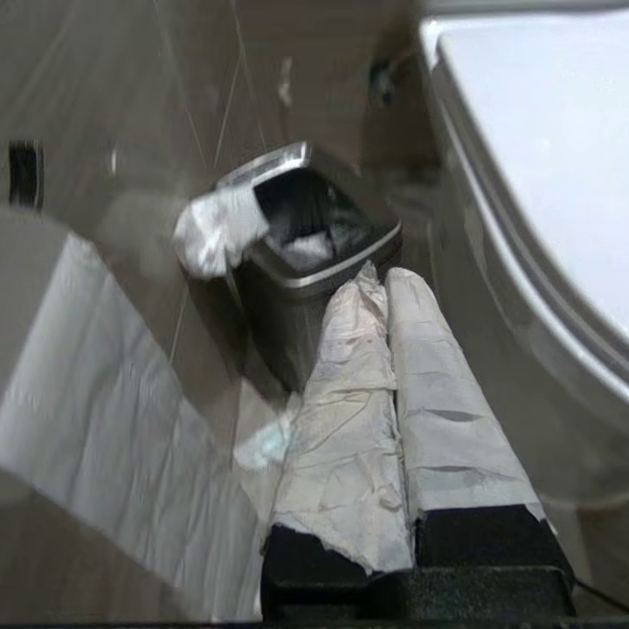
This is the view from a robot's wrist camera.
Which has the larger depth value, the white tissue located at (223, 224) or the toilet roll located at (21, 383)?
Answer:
white tissue
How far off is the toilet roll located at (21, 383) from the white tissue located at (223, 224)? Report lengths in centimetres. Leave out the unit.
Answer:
48.4
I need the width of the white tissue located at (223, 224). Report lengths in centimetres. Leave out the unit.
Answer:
10.4
